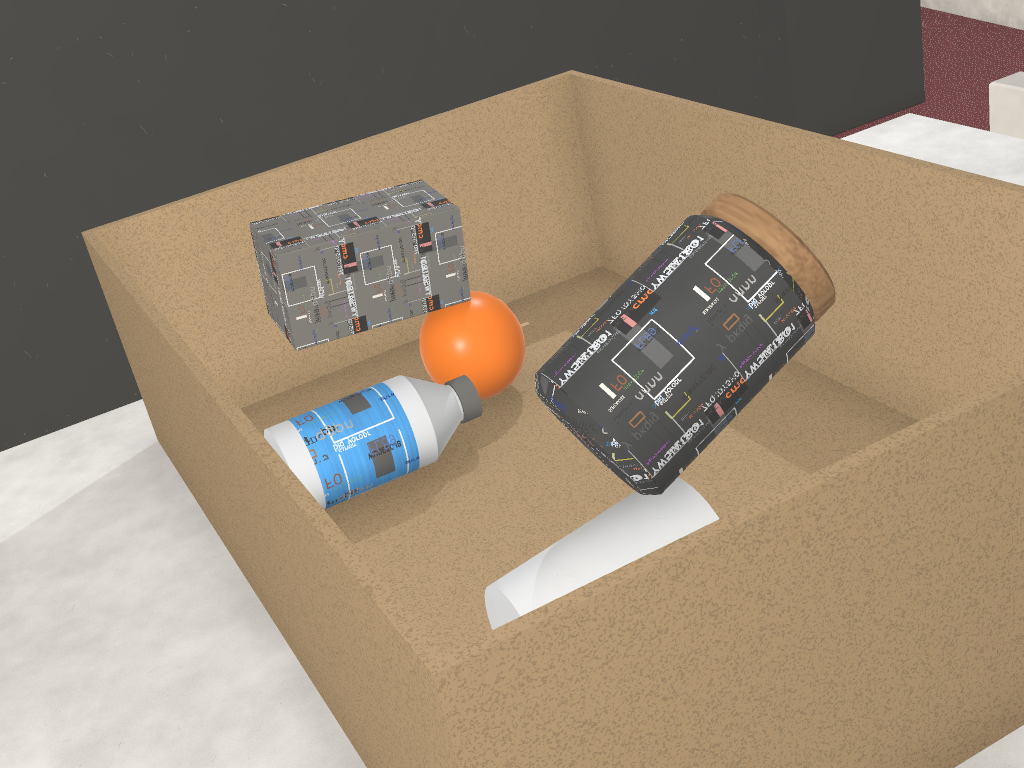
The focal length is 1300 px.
depth to the bottle at (x=373, y=435) (centimeters) = 81.3
estimated depth of the box at (x=361, y=262) (centimeters) = 84.7
distance the surface at (x=428, y=583) to the jar at (x=687, y=341) (centimeters) = 24.5
depth reading for the jar at (x=687, y=341) (centimeters) = 57.9
